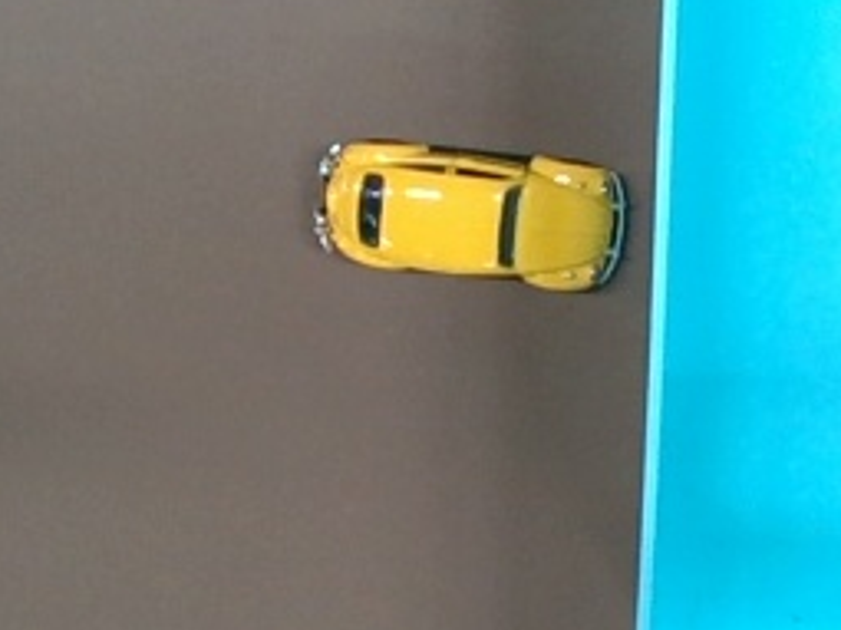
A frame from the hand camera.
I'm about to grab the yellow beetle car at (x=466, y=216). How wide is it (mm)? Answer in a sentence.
Side to side, the width of the yellow beetle car at (x=466, y=216) is about 44 mm.
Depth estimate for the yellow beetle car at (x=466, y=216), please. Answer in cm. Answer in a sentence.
The yellow beetle car at (x=466, y=216) sits 45.1 cm from the camera.
